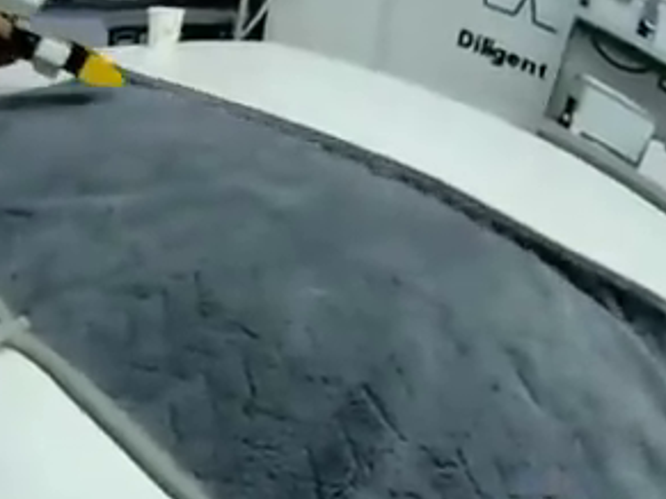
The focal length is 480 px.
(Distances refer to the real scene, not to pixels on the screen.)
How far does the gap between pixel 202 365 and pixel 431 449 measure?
93 millimetres

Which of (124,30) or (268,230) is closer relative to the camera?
(268,230)

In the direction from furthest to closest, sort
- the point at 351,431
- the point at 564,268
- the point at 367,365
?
the point at 564,268 → the point at 367,365 → the point at 351,431

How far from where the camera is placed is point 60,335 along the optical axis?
0.548ft

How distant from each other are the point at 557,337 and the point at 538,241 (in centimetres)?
12.3

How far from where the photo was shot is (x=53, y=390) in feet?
0.49

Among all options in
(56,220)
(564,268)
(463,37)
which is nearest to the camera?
(56,220)

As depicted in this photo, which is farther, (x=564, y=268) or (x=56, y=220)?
(x=564, y=268)

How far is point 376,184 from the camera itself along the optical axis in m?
0.39

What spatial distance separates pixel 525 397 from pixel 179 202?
0.725ft

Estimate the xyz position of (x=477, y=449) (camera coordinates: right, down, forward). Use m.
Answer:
(0.060, 0.075, 0.175)

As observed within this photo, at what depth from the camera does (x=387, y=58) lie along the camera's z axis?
107.71 inches

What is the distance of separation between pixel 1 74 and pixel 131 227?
1.797ft

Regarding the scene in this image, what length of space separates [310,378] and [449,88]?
2795 millimetres

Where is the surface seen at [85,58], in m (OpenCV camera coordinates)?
(-0.224, -0.198, 0.404)

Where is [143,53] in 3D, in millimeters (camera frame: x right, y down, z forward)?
(-319, -371, 788)

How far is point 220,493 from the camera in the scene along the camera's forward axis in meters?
0.13

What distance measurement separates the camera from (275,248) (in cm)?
26.3

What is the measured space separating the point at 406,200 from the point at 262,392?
24.0cm

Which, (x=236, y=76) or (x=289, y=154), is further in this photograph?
(x=236, y=76)

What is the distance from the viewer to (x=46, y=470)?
120 millimetres

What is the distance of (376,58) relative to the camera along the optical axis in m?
2.72

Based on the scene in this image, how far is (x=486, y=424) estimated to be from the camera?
18.9 centimetres
